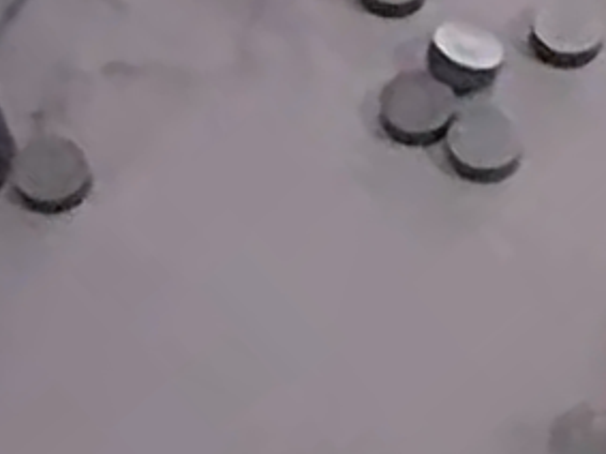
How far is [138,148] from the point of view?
0.690 m

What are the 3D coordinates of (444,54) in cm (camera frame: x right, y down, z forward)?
(6.3, -7.7, 68.9)

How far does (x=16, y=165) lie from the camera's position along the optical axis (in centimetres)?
66.9

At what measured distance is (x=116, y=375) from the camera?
0.645m

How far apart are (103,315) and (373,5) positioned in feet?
0.626

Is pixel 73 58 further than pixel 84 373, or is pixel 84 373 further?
pixel 73 58

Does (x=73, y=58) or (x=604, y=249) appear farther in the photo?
(x=73, y=58)

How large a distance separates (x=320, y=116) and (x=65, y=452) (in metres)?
0.184

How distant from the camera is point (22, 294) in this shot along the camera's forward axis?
2.165 feet

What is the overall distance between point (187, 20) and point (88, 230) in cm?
11.4

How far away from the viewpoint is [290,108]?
0.692 meters

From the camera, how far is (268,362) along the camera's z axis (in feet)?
2.102

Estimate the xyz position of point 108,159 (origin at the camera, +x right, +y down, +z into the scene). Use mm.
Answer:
(-86, -30, 689)

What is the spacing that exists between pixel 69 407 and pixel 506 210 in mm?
201

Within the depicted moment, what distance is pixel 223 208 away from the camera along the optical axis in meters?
0.676

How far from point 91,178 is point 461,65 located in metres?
0.170

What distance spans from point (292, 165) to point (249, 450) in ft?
0.441

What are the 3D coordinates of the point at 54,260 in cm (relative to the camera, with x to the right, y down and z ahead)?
(-10.7, 1.4, 66.8)

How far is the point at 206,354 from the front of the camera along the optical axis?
2.118 ft

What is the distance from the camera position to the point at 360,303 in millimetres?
649
